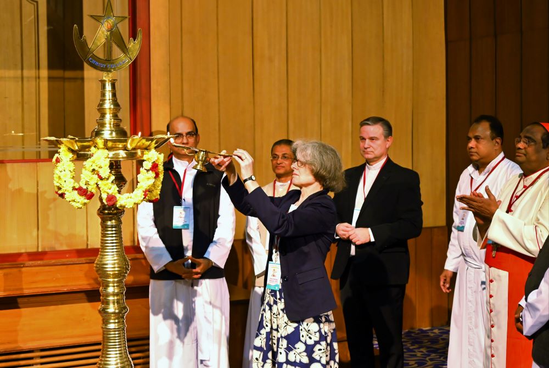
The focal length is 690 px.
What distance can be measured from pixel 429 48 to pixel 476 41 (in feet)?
4.11

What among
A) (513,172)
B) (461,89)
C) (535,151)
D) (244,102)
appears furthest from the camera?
(461,89)

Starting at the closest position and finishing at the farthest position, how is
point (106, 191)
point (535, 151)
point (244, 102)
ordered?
point (106, 191)
point (535, 151)
point (244, 102)

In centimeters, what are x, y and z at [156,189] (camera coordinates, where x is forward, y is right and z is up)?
(298, -51, -2)

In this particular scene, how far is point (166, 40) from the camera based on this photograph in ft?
16.2

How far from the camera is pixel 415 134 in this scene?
6.02 meters

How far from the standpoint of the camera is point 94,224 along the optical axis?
187 inches

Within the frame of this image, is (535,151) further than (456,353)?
No

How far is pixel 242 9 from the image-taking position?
5.26 m

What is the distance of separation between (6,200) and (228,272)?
1.65 metres

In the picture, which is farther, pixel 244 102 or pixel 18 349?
pixel 244 102

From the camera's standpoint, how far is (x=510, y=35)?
6762mm

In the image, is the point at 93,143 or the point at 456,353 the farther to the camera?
the point at 456,353

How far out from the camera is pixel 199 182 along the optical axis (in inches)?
165

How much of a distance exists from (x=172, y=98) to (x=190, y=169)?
0.93 m

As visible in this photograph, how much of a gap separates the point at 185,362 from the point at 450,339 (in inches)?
69.4

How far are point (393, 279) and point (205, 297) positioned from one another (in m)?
1.15

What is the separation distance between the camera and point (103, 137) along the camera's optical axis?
2.84m

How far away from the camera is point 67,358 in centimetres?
409

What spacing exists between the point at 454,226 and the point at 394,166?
0.65 meters

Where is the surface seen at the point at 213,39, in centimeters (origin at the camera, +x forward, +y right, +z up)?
(514, -46, 107)

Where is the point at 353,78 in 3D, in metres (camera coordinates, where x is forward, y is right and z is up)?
(5.74, 0.66, 0.88)

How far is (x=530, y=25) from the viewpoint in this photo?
21.5 ft
